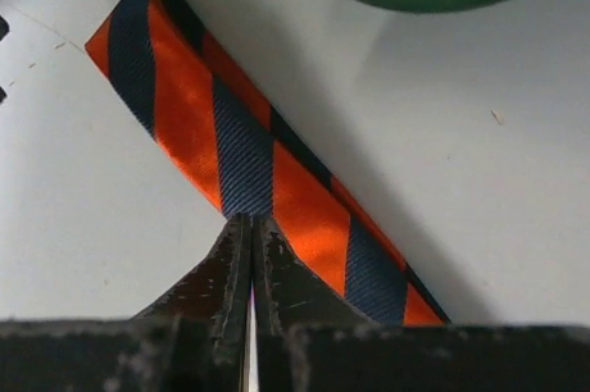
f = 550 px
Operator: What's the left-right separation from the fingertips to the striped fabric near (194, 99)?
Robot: Left 1.8 cm
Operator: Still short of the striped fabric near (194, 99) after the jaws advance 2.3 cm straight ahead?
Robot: Yes
